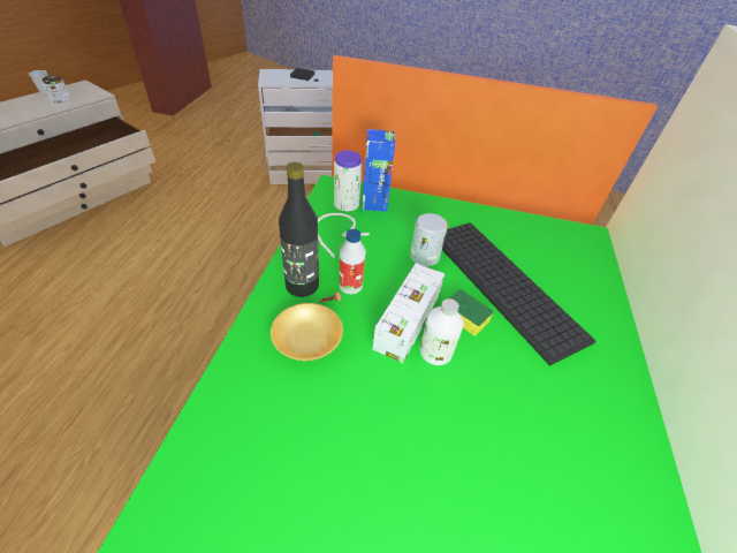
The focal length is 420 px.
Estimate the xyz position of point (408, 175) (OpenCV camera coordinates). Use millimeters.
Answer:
(131, -333, 1391)

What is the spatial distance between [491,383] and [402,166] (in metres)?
0.81

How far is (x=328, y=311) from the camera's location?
86.5 cm

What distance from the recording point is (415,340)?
86.0cm

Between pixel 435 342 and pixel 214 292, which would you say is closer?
pixel 435 342

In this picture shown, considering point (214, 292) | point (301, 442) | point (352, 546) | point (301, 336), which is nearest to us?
point (352, 546)

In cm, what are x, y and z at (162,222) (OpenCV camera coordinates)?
(-107.5, -28.0, 220.2)

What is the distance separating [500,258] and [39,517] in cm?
150.0

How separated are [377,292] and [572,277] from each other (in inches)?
19.30

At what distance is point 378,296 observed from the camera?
944 mm

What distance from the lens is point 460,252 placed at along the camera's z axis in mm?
1043

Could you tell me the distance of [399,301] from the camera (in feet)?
2.75

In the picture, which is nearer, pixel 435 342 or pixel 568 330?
pixel 435 342

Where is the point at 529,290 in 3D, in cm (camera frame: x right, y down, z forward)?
(36.8, 3.3, 96.5)

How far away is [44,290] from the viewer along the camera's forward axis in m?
1.83

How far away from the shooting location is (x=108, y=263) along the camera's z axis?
1.97m

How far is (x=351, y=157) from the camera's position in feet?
3.52

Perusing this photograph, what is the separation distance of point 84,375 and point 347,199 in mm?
1226

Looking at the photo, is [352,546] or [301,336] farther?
[301,336]

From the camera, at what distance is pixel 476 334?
88.2 centimetres

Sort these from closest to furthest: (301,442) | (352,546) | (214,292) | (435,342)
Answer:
(352,546)
(301,442)
(435,342)
(214,292)

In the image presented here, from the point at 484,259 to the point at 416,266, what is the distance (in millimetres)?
219

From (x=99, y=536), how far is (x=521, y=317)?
51.81 inches
